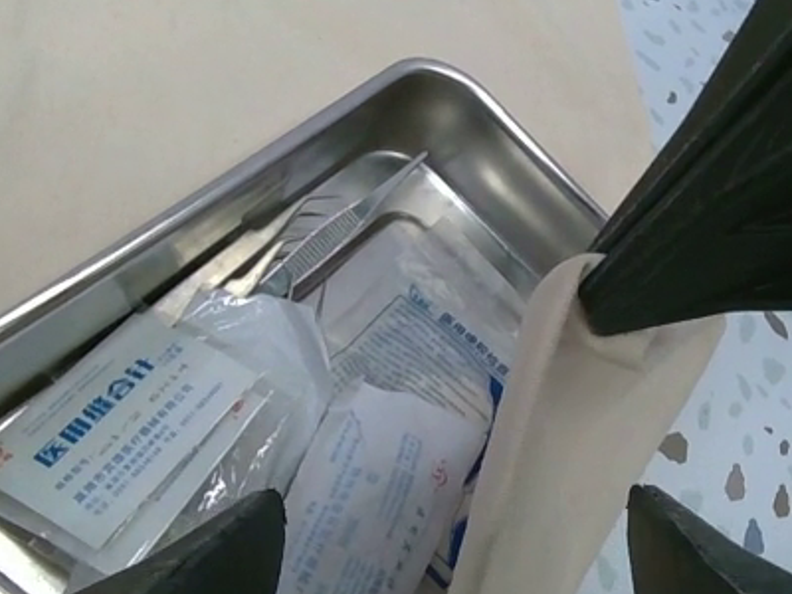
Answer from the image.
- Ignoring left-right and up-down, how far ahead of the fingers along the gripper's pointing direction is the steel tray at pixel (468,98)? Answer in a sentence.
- It's 0.206 m.
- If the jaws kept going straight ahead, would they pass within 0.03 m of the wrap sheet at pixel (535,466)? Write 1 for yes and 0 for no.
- 1
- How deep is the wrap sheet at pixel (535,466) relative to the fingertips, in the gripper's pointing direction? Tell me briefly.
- Around 0.012 m forward.
